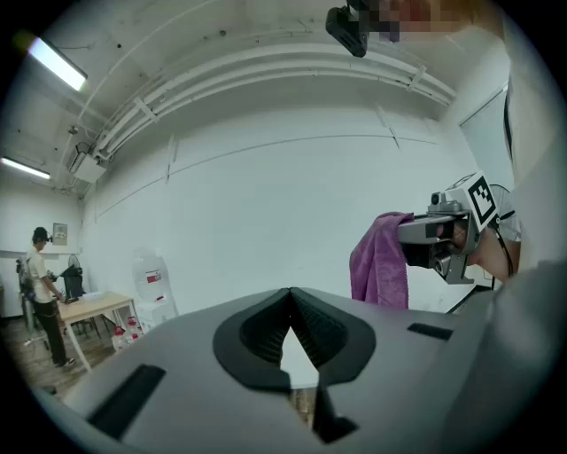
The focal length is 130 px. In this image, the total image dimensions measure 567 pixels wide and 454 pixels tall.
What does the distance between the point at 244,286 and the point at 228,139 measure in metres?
1.388

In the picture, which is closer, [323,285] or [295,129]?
[323,285]

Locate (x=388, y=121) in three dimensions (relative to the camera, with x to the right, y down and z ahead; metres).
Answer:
(1.184, -1.176, 1.073)

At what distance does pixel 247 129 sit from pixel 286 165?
60.2cm

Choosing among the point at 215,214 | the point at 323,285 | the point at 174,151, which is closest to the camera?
the point at 323,285

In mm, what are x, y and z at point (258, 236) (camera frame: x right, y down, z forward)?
(-207, 92, 1023)

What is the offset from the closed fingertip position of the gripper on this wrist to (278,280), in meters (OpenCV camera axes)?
(-0.056, 0.376, 0.866)

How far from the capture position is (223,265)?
1021mm

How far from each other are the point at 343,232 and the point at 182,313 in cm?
167.3

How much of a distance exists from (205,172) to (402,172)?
189.8cm

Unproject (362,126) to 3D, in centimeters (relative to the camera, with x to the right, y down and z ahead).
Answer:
(79.8, -100.9, 107.7)

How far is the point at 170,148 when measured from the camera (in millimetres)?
1212

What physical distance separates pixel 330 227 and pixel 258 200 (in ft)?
1.990

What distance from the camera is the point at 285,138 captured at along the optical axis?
3.618 ft

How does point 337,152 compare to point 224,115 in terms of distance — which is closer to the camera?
point 337,152

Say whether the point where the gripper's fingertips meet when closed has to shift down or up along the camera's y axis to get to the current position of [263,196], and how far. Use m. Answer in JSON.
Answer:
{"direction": "up", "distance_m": 0.280}

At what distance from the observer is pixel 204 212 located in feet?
3.550

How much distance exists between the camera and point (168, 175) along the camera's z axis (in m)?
1.169

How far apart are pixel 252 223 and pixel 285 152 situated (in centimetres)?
67.7

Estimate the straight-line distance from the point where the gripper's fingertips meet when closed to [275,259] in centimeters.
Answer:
91.4

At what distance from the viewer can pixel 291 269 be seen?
3.208ft

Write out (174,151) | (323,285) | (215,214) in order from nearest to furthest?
(323,285) → (215,214) → (174,151)

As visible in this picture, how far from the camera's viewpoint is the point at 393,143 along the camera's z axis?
104.0 centimetres

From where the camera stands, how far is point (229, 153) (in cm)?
113.0

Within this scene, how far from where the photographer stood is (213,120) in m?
1.224

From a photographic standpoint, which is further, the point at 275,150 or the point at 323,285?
the point at 275,150

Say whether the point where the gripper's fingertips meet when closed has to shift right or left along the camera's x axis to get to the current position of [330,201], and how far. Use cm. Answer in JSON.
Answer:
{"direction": "right", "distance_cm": 34.5}
